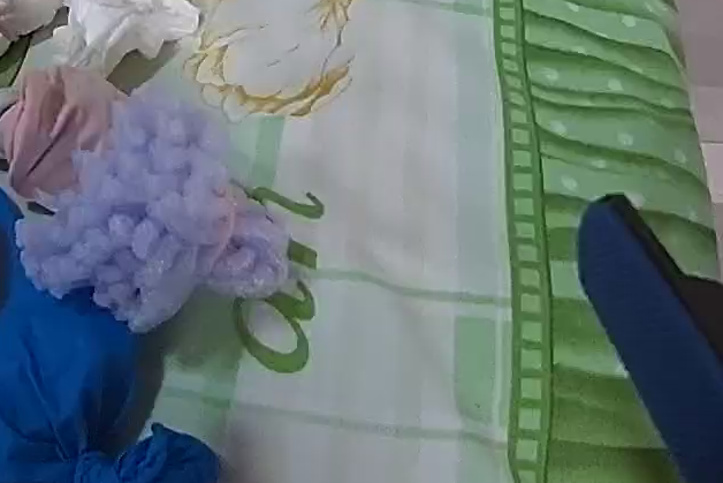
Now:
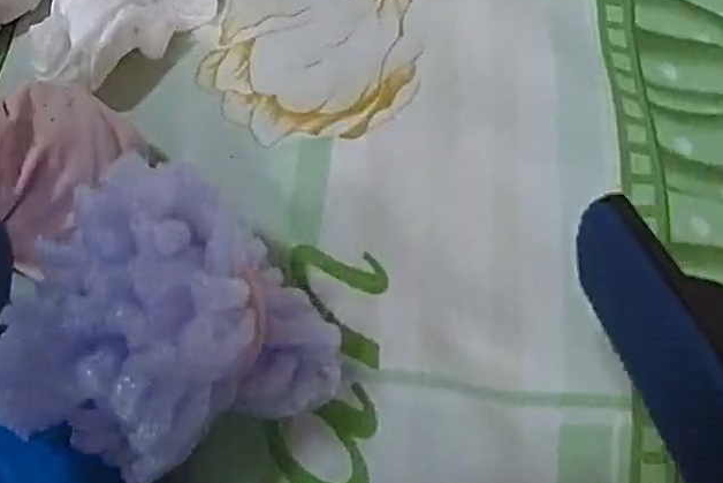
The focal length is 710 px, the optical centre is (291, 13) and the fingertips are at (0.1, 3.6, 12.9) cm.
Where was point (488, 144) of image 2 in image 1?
[403, 122]
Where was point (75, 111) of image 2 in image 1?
[94, 86]
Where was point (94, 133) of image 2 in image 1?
[108, 103]
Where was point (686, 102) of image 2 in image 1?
[563, 96]
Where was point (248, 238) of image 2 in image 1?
[224, 172]
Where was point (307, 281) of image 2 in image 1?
[264, 206]
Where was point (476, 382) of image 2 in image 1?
[390, 281]
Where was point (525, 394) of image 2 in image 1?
[427, 292]
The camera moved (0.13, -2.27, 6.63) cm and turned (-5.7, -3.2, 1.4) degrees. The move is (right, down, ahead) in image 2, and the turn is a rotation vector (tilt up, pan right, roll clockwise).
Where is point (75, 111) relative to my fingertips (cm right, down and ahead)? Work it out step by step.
Same point in image 1: (94, 86)
Lens distortion: small
Corrected for the turn = (94, 86) rotated by (5.7, 3.2, -1.4) degrees = (138, 19)
Shift in y = 19 − 111 = -92 px
Pixels from centre = 19 − 13 = 6 px
Depth = (focal length × move down − pixels from centre × move ahead) ÷ shift = (710 × (-2.27) − 6 × 6.63) ÷ (-92) = (-1611.7 − 39.78) ÷ (-92) = -1651.48 ÷ (-92) = 18.0 cm
Right of the camera ≈ -5.7 cm
Down from the camera ≈ 2.5 cm
From the fingertips = (right, down, depth) − fingertips = (-5.7, 2.5, 18.0) − (0.1, 3.6, 12.9) = (-5.8, -1.1, 5.1) cm
Between the fingers? no
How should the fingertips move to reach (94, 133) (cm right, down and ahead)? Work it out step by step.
Same point in image 1: (108, 103)
Lens distortion: small
Corrected for the turn = (108, 103) rotated by (5.7, 3.2, -1.4) degrees = (152, 35)
Shift in y = 35 − 133 = -98 px
Pixels from centre = 35 − 13 = 22 px
Depth = (focal length × move down − pixels from centre × move ahead) ÷ shift = (710 × (-2.27) − 22 × 6.63) ÷ (-98) = (-1611.7 − 145.86) ÷ (-98) = -1757.56 ÷ (-98) = 17.9 cm
Right of the camera ≈ -5.2 cm
Down from the camera ≈ 3.1 cm
From the fingertips = (right, down, depth) − fingertips = (-5.2, 3.1, 17.9) − (0.1, 3.6, 12.9) = (-5.3, -0.5, 5.0) cm
Between the fingers? no
